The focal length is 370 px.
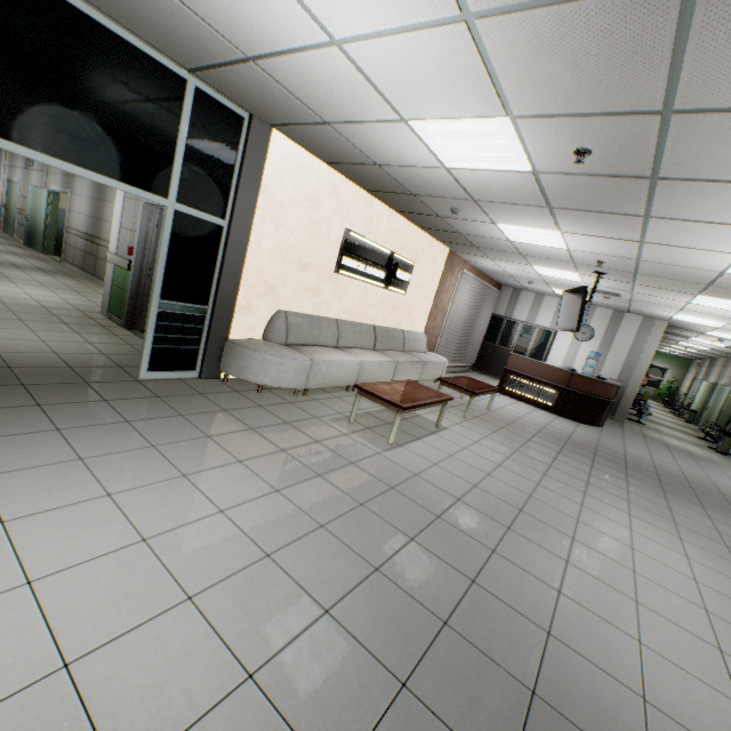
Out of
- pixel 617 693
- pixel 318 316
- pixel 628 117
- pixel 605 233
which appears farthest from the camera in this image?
pixel 318 316

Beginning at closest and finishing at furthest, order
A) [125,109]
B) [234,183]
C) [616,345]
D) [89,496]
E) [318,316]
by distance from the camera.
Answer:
[89,496] → [125,109] → [234,183] → [318,316] → [616,345]

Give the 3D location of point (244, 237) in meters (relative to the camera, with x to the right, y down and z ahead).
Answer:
(-1.55, -1.65, 4.70)

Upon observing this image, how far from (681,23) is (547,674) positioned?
335 centimetres

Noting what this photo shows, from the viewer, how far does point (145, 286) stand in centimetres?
621

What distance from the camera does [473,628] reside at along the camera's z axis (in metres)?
2.14

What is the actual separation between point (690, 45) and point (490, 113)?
1.30 meters

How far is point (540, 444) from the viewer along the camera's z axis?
639 cm

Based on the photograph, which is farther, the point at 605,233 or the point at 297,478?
the point at 605,233

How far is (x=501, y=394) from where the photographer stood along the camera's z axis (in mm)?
10227

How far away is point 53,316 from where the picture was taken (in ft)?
18.8

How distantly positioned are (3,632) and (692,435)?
17.7 m

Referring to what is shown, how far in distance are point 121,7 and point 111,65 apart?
0.52m

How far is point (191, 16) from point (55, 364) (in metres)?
3.62

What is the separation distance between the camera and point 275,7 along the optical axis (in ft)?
7.84

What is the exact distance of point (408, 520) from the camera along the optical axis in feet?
9.95

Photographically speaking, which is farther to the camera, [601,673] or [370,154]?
[370,154]

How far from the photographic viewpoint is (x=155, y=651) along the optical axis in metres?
1.56

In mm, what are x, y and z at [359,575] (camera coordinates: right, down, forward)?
(-40, 1318, 2299)

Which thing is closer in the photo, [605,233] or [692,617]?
[692,617]

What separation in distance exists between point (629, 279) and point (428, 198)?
4.44 meters

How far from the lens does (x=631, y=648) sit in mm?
2338

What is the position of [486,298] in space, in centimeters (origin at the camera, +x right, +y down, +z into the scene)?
(402, -223, 1219)
